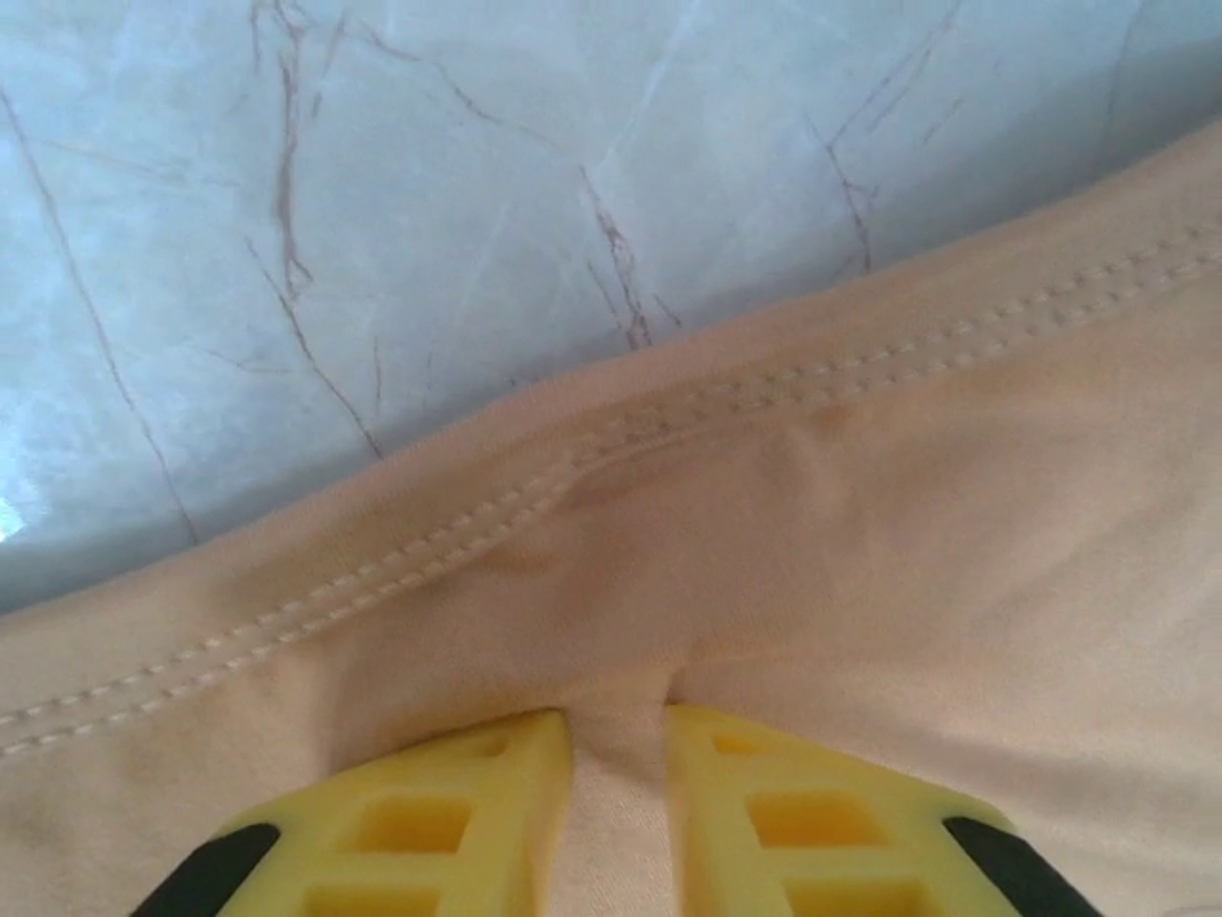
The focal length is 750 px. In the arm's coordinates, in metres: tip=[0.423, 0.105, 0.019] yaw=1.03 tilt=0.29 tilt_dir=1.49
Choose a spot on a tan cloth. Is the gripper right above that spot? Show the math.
Tan cloth: pixel (898, 516)
Going straight down, the gripper lands at: (606, 744)
Error right in the image ≈ 0.034 m
Error up in the image ≈ 0.029 m
Image right, in the arm's axes = (cos(yaw), sin(yaw)) = (cos(1.03), sin(1.03)) = (0.515, 0.857)
Image up, in the arm's axes = (-sin(yaw), cos(yaw)) = (-0.857, 0.515)
Move = error right × image right + error up × image up = 0.034 × (0.515, 0.857) + 0.029 × (-0.857, 0.515) = (-0.007, 0.044) m
Target = tip + move = (0.423, 0.105) + (-0.007, 0.044) = (0.416, 0.149) m
Distance to move = √((-0.007)² + 0.044²) = 0.045 m
Lined up (within 0.02 m)? 0.045 ≥ 0.02, so no
